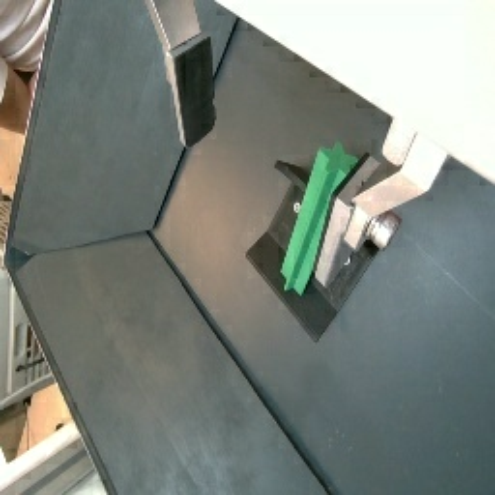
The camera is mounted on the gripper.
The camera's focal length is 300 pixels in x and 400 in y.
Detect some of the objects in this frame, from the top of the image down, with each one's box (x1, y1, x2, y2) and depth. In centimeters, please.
- green star-shaped bar: [282, 143, 358, 296]; 25.1 cm
- black plastic holder: [246, 160, 379, 342]; 36.8 cm

